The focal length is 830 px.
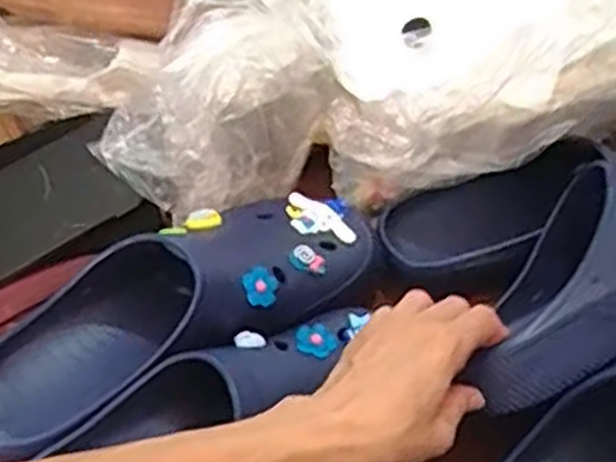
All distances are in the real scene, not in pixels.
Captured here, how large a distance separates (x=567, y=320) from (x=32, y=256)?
1.212ft

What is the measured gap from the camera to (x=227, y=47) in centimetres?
56.1

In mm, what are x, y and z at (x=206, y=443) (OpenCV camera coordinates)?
(-48, 100, 388)

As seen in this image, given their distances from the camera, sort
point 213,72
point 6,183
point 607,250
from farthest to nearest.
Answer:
1. point 6,183
2. point 213,72
3. point 607,250

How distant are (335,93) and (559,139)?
0.542ft

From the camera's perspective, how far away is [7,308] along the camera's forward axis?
0.585 meters

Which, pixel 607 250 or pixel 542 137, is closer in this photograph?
pixel 607 250

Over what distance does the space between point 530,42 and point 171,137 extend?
247 mm

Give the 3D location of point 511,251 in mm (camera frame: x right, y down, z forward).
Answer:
(144, 15, 591)

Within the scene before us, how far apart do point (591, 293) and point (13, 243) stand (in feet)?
1.297

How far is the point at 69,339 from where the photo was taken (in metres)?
0.535

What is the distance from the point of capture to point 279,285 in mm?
533

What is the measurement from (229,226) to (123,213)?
0.273ft

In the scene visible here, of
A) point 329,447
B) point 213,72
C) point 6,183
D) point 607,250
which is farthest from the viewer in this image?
point 6,183

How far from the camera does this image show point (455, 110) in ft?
1.860

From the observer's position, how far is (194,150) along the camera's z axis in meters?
0.585

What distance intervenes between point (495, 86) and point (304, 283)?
0.587ft

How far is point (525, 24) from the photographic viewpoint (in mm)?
525

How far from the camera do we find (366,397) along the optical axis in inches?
16.32

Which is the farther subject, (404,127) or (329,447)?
(404,127)

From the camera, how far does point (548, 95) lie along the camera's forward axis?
561 millimetres

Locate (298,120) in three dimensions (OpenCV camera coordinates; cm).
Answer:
(-0.7, -8.3, 62.6)
